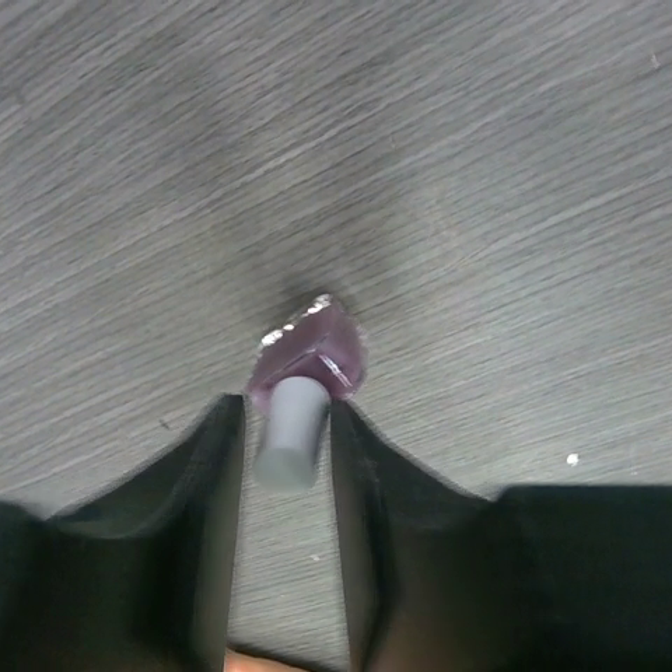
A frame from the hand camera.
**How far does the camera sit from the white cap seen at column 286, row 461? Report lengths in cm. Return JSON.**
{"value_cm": 12.8}

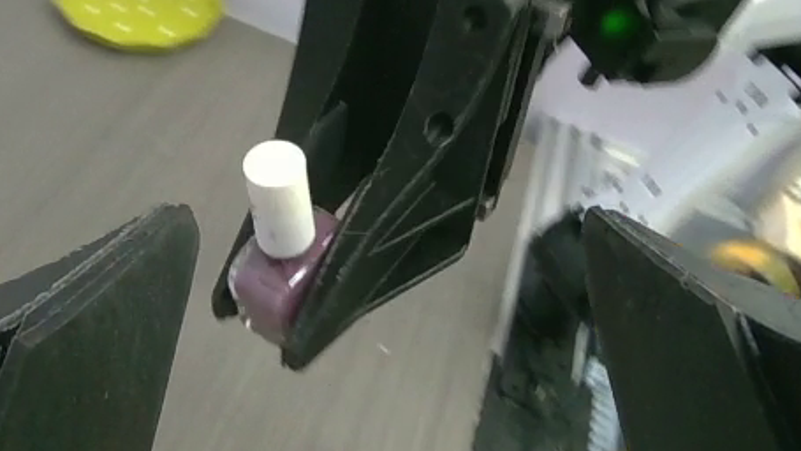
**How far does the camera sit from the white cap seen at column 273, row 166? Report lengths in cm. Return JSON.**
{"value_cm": 17.1}

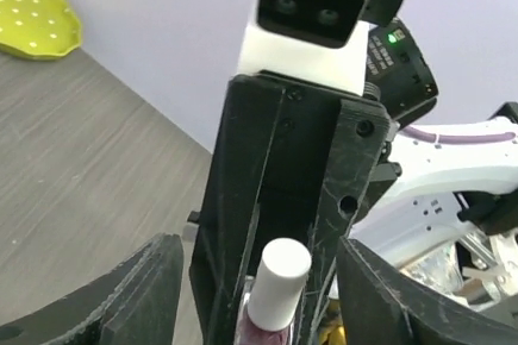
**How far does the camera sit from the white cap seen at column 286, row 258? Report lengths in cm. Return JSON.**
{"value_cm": 14.4}

